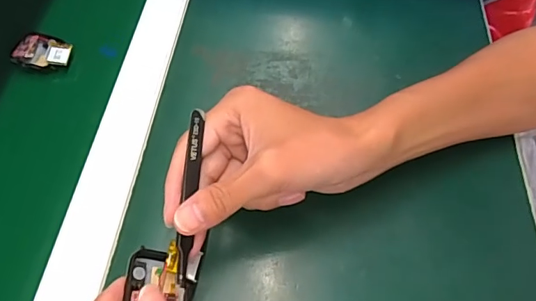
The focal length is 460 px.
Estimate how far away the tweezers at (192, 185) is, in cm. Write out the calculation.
Edges: (198, 110), (180, 282)
True size across the view ≈ 10.6 cm
Size in pixels = √((198 - 180)² + (282 - 110)²) = 173 px
Distance from the camera = focal length × true size / size in pixels = 460 × 10.6 / 173 = 28.2 cm
